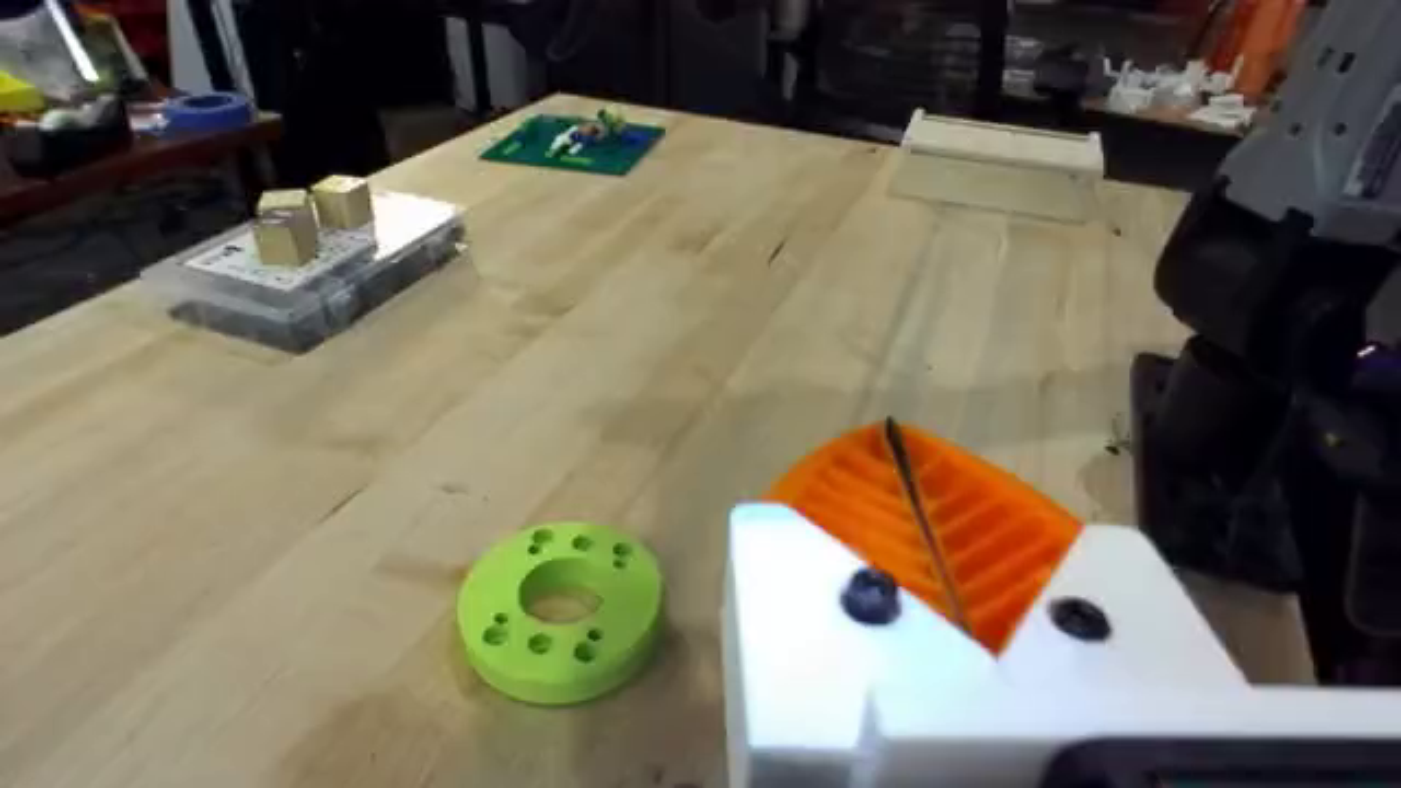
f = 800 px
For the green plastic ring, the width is 0.085 meters.
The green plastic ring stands 0.021 meters high.
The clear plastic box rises 0.037 meters from the table.
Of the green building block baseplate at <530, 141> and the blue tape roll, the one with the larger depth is the blue tape roll.
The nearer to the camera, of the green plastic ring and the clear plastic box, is the green plastic ring.
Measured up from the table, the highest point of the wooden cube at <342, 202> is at 0.065 meters.
